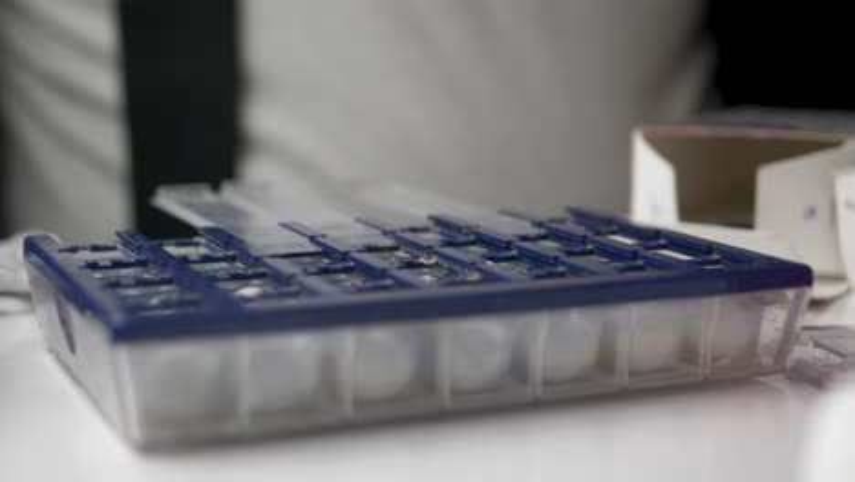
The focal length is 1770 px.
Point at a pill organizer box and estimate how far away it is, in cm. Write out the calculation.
Location: (397, 316)
Opposite edges: (41, 327), (802, 305)
Size in pixels = sqrt((802 - 41)**2 + (327 - 305)**2) = 761 px
Real size ~ 21.5 cm
Depth = focal length * real size / size in pixels = 1770 * 21.5 / 761 = 50.0 cm
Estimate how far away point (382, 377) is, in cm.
48.5
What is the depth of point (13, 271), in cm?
62.6
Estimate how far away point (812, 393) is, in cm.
53.2
